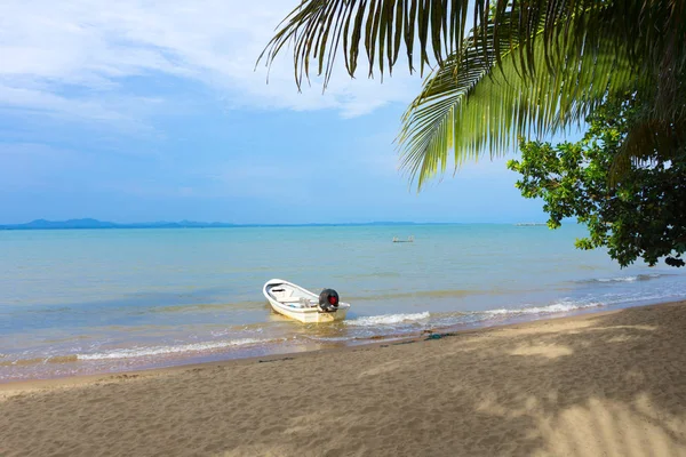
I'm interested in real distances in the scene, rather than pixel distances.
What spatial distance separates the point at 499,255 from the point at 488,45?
36984 mm

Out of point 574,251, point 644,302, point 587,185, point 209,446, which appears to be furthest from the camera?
point 574,251

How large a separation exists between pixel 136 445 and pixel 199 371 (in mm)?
3392

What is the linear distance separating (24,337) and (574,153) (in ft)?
43.4

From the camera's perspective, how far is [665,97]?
9.13 ft

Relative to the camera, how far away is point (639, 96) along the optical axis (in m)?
4.40

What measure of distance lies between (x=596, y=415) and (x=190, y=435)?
369 centimetres

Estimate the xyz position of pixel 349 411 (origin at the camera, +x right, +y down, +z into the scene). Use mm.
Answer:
(63, 1850, 5086)

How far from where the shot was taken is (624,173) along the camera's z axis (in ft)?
16.6

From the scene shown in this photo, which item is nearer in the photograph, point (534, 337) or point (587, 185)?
point (587, 185)

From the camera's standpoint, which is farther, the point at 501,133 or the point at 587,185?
the point at 587,185

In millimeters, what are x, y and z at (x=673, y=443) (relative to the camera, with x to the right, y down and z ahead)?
(2487, 1619, 3789)

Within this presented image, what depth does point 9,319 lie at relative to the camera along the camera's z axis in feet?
51.2

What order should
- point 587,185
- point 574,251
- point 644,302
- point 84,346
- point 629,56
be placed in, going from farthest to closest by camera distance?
1. point 574,251
2. point 644,302
3. point 84,346
4. point 587,185
5. point 629,56

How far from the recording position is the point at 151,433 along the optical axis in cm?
491

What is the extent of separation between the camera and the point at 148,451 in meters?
4.46

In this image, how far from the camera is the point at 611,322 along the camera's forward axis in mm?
9812

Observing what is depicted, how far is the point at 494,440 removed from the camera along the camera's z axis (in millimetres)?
4141

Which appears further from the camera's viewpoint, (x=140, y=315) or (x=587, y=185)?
(x=140, y=315)

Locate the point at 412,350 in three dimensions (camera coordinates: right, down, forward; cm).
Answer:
(118, 209, 864)

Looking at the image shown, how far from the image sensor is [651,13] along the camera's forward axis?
2199 mm

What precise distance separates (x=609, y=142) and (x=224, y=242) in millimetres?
64524

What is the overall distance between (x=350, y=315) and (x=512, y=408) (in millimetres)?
10132
